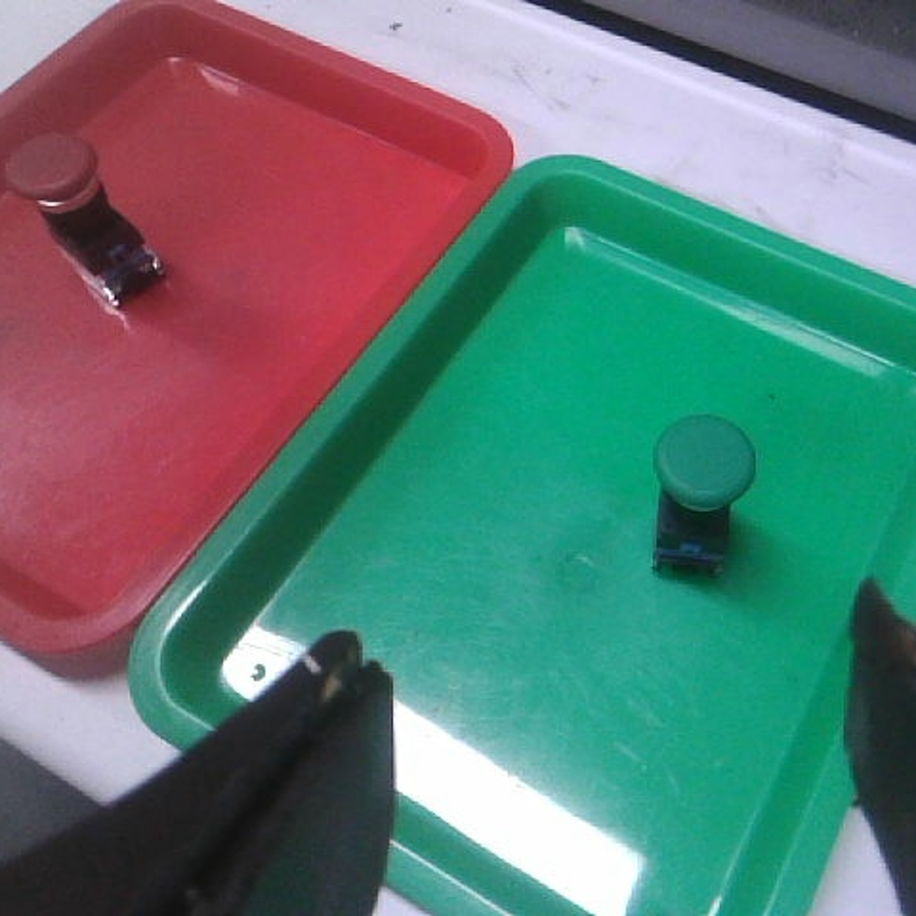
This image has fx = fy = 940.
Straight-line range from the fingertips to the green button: twenty-three centimetres.
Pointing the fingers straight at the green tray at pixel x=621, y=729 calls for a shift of one centimetre right and sixteen centimetres down.
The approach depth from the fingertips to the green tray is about twenty centimetres.
